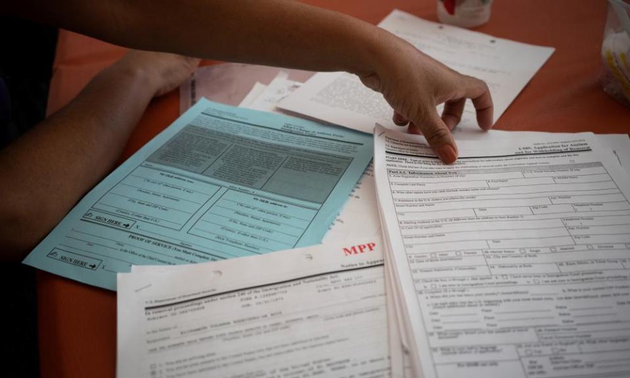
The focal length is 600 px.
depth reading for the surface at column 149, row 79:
0.556 m
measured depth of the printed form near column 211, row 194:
0.456 m
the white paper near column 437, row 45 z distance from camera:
0.611 m
